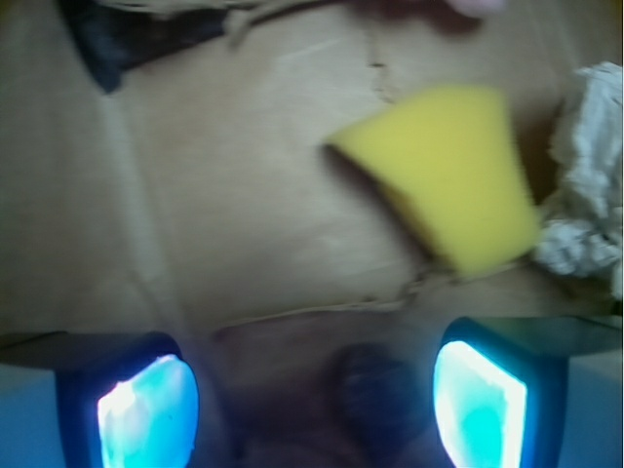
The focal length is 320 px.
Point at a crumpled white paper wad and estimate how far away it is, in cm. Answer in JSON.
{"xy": [590, 175], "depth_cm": 7.5}
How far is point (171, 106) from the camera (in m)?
0.115
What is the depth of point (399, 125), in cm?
8.6
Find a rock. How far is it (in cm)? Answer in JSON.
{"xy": [375, 395], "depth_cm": 9.9}
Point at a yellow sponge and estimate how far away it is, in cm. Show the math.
Pixel: (444, 175)
Edge pixels: (404, 98), (492, 271)
Size in the image = √((492 - 404)² + (271 - 98)²) = 194 px
Real size ≈ 5.5 cm
Distance = focal length · real size / size in the image = 320 · 5.5 / 194 = 9.1 cm
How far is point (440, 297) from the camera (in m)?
0.117
